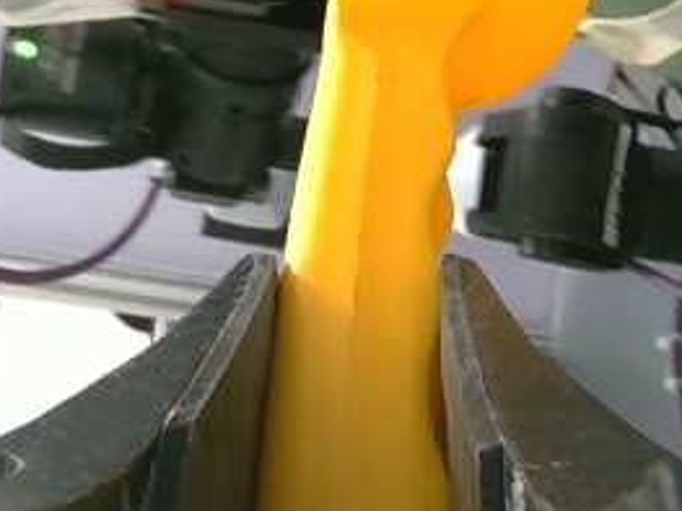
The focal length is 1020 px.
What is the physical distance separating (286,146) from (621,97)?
0.417 meters

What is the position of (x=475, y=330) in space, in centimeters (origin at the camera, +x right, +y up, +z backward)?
(1.4, -0.8, -10.8)

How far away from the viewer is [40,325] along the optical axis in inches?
125.50

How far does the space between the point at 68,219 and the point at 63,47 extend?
0.464 metres

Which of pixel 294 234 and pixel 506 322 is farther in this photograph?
pixel 294 234

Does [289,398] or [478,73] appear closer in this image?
[289,398]

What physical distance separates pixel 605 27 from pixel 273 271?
0.605 feet

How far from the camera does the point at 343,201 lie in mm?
140

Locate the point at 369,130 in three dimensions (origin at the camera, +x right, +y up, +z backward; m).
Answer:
(0.004, 0.018, -0.148)

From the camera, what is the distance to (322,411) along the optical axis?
0.394 feet

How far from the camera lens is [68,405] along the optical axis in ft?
0.300

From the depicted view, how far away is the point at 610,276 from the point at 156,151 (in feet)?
1.398

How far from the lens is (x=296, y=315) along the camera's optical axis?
0.423 ft

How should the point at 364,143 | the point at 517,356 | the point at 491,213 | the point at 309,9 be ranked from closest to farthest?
1. the point at 517,356
2. the point at 364,143
3. the point at 309,9
4. the point at 491,213

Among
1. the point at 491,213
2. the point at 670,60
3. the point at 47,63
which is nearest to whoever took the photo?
the point at 670,60

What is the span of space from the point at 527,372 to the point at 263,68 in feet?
0.994

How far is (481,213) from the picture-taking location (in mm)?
540

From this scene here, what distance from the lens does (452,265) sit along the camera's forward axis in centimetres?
13.4

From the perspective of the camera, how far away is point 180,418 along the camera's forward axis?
3.40 inches

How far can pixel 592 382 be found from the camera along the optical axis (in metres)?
0.766

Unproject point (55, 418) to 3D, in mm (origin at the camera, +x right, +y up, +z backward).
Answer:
(-24, -13, -88)

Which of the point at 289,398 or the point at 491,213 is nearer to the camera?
the point at 289,398
